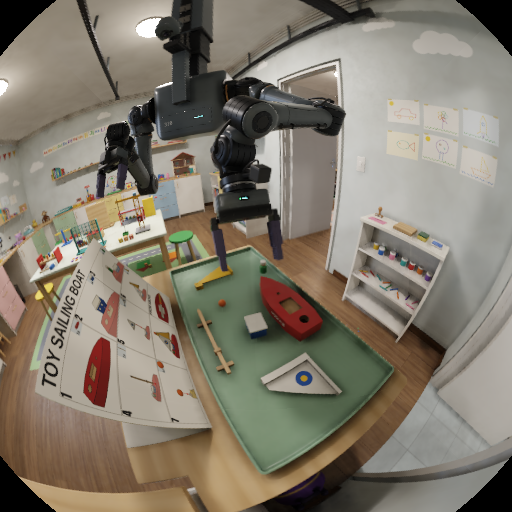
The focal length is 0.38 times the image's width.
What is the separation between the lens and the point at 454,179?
25.63 inches

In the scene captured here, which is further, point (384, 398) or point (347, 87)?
point (347, 87)

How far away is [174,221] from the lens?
3.460 m

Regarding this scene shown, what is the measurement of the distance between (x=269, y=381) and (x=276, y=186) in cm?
227.5

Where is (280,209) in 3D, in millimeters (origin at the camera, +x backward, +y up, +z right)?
(-2406, 586, 309)

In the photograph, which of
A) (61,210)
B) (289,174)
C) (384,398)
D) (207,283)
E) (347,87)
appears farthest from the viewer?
(61,210)

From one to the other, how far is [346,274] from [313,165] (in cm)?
140.7

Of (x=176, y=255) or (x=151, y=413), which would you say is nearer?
(x=151, y=413)

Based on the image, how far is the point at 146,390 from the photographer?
0.223 m

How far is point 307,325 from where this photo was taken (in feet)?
1.415

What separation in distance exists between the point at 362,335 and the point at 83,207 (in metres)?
4.321

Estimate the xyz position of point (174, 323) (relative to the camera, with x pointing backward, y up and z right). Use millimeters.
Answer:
(-484, -186, -224)

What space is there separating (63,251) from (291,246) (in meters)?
2.631

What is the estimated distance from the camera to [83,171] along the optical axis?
8.131ft

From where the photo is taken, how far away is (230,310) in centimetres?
53.0

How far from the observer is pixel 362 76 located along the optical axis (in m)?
0.846

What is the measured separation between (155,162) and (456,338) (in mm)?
4873

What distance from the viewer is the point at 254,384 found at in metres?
0.342

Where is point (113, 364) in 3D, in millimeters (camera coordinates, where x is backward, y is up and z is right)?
(-207, -163, -214)

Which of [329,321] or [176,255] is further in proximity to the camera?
[176,255]

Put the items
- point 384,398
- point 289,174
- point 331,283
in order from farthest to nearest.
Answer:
point 289,174
point 331,283
point 384,398

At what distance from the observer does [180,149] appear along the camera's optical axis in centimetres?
335.3

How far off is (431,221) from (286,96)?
1.150 m
